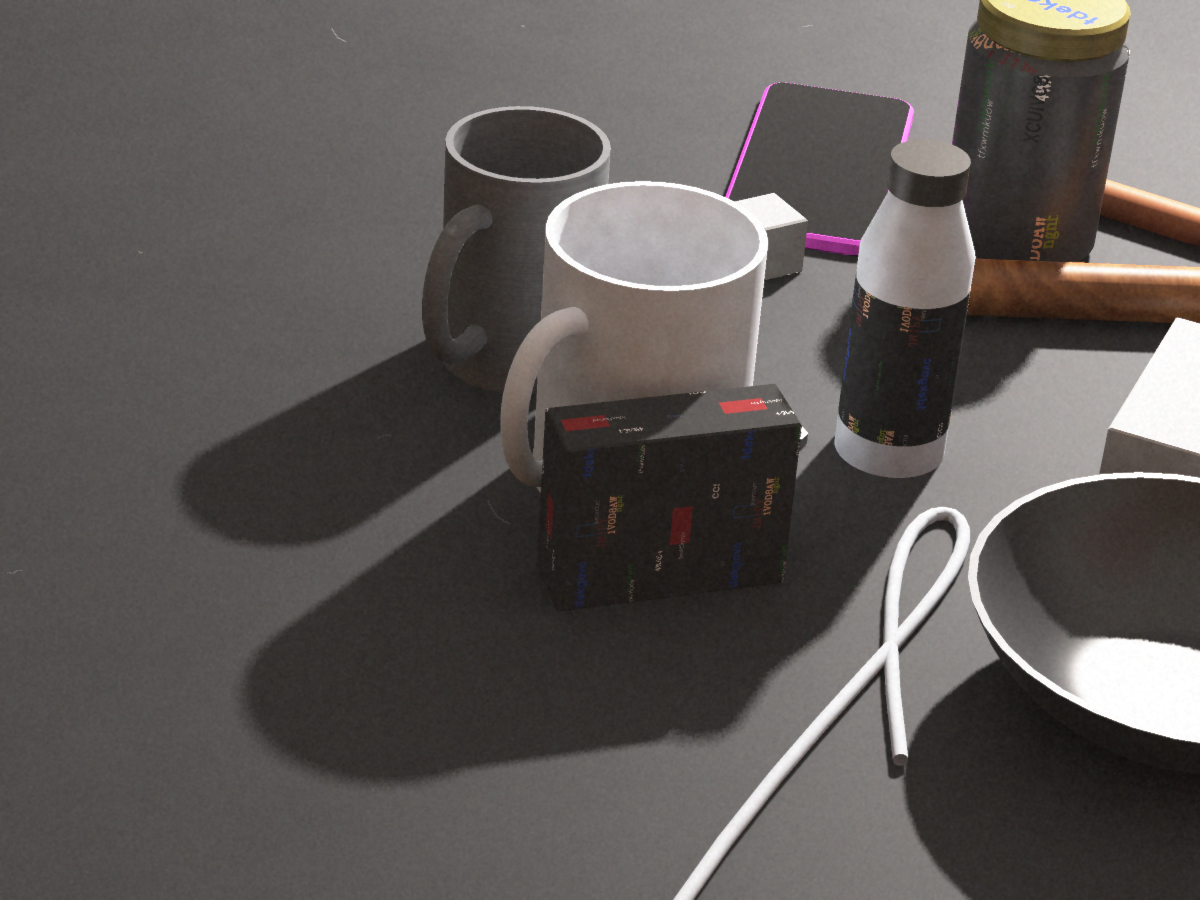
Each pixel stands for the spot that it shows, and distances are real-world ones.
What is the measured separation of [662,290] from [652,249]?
3.31 inches

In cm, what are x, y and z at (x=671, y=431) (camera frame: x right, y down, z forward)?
(2.5, -0.7, 94.1)

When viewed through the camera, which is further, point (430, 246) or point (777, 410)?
point (430, 246)

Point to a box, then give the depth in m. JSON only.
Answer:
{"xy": [666, 495], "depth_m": 0.951}

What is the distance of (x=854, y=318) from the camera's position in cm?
103.2

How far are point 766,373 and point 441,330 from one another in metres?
0.151

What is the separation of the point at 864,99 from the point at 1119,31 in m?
0.200

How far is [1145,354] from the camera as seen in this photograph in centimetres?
114.5

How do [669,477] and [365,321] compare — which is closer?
[669,477]

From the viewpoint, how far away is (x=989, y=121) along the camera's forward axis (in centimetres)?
116.0

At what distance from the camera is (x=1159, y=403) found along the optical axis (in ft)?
3.505

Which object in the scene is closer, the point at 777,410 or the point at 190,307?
the point at 777,410

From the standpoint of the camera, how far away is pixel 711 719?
36.28 inches

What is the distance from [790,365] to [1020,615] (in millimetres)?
204

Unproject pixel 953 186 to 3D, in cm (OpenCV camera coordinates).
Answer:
(13.2, -9.8, 99.2)

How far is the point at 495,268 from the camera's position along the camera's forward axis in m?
1.058

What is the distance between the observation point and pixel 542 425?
1015 millimetres

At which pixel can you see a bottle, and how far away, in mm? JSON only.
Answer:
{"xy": [908, 316], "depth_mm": 1013}

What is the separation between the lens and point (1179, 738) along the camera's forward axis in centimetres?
86.0
